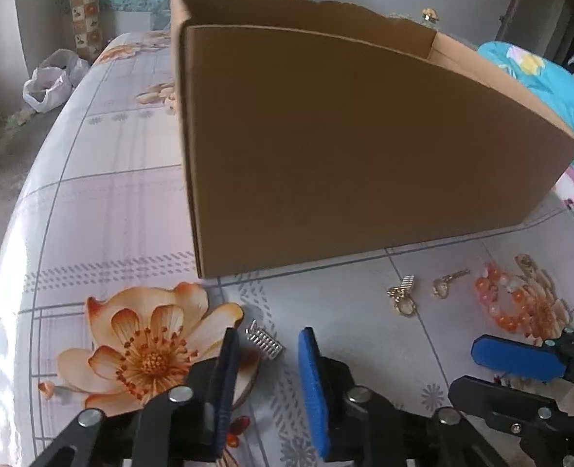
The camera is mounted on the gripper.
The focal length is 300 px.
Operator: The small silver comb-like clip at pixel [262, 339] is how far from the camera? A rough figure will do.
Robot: 0.13 metres.
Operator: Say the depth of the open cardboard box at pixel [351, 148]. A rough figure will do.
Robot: 0.10 metres.
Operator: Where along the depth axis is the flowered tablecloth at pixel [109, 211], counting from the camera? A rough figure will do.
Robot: 0.15 metres.
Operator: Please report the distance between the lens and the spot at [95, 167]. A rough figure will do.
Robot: 0.18 metres.
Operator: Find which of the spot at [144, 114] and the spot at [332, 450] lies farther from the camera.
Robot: The spot at [144, 114].
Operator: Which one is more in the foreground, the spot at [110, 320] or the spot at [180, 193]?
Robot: The spot at [110, 320].
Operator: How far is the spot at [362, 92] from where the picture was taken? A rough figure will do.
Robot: 0.08 metres.
